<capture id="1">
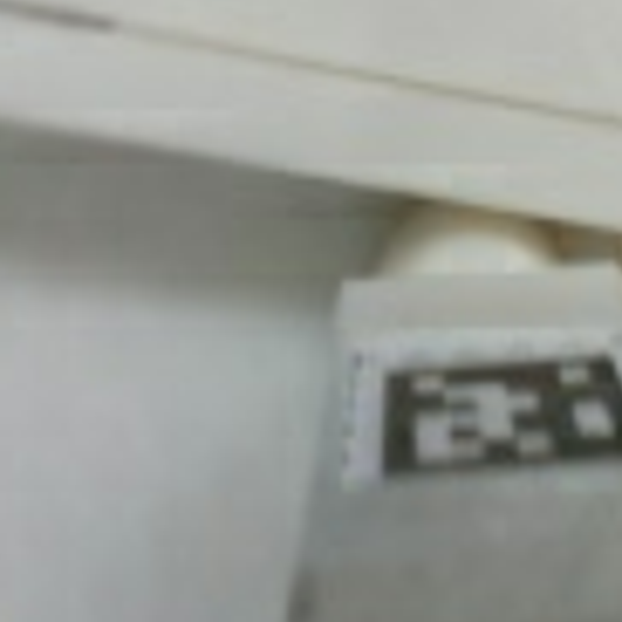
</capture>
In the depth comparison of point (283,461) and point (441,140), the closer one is point (441,140).
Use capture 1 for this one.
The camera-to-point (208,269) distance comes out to 6 in.
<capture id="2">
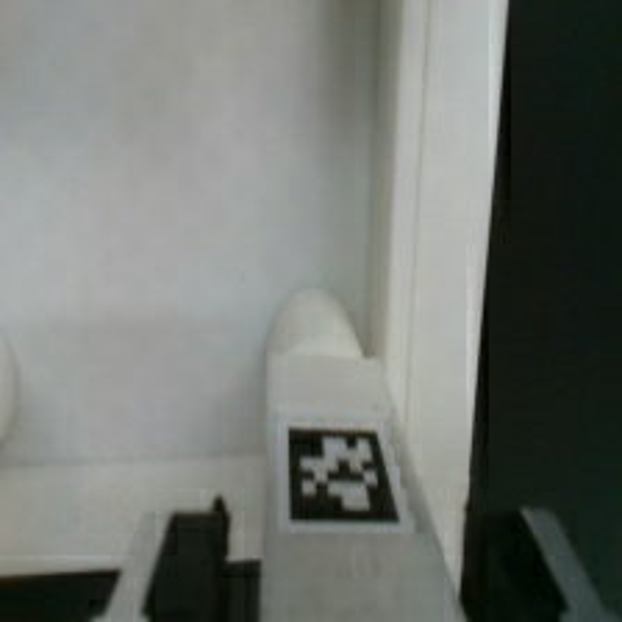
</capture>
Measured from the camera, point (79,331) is 6 in away.
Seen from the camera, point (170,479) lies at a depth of 6 in.
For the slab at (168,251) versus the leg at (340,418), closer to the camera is the leg.
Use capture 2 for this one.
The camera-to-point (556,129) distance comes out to 6 in.
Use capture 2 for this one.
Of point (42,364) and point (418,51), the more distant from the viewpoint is point (42,364).
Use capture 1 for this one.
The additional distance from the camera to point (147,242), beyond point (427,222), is 1 in.
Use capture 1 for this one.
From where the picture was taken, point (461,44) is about 5 in away.
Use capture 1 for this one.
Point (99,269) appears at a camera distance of 6 in.
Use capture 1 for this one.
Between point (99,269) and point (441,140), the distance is 2 in.
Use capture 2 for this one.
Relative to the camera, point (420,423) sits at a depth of 5 in.
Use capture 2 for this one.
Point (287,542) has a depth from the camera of 3 in.
